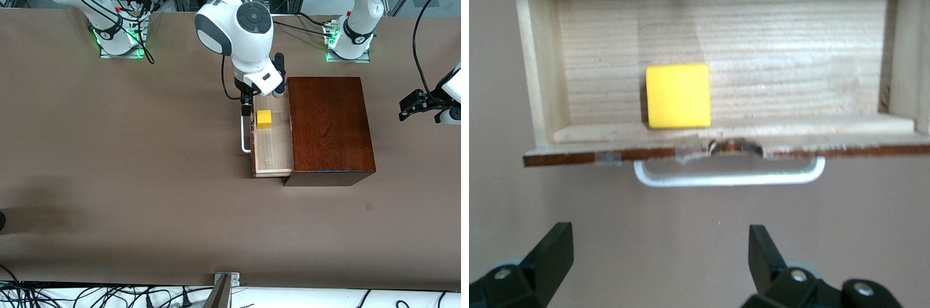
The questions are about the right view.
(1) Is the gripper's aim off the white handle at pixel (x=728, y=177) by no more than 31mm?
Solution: no
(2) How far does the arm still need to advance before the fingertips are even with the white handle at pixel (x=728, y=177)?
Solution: About 10cm.
